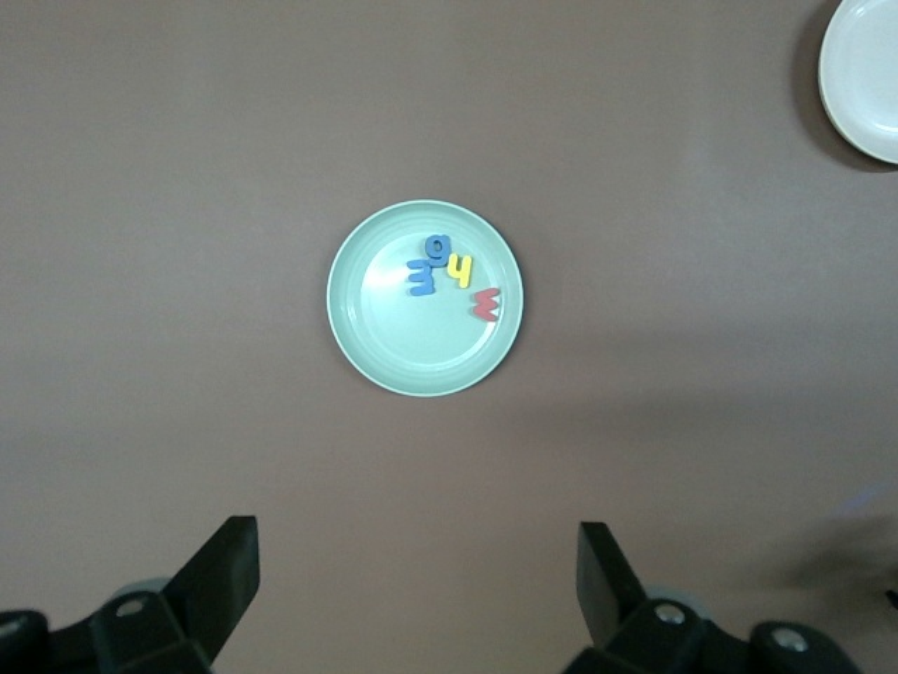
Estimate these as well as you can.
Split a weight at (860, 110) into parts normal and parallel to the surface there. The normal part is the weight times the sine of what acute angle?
80°.
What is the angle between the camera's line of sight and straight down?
5°.
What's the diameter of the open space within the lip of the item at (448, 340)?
18.9 cm.
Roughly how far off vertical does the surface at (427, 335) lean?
87°.
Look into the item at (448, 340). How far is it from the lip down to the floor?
1.9 cm.
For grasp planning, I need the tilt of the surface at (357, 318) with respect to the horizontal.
25°.
